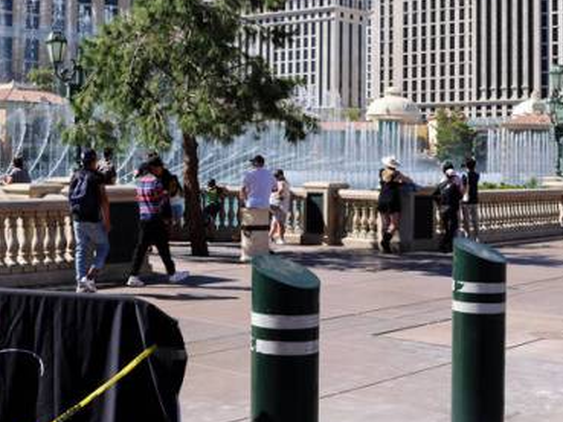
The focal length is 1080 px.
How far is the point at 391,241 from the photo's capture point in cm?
1903

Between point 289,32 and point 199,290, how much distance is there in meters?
6.61

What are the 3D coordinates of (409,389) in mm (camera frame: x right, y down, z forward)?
(908, 1258, 7779)

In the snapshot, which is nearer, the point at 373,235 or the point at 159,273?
the point at 159,273

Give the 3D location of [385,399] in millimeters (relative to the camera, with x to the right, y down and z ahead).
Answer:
(701, 1273, 7434)

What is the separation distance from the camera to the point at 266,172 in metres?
16.4

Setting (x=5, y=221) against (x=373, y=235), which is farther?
(x=373, y=235)

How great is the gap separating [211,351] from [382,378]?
5.36 ft

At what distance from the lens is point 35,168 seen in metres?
42.1

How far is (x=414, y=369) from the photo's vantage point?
854 cm

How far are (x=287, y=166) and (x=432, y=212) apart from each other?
24.4 metres

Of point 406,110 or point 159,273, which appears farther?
point 406,110

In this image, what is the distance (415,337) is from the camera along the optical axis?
10.1 metres

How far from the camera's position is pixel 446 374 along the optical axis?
27.6 ft

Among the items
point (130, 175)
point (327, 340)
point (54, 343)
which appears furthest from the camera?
point (130, 175)

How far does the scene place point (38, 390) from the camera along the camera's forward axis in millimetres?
4178

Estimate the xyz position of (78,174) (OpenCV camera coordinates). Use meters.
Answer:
(-2.44, -0.44, 12.95)

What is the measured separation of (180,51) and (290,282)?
507 inches

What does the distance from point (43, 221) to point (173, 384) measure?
10316 mm

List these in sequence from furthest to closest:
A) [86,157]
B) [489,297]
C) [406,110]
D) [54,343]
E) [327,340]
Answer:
[406,110] → [86,157] → [327,340] → [489,297] → [54,343]

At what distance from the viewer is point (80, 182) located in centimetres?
1263

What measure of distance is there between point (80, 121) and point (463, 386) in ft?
43.1

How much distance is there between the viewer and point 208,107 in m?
16.4
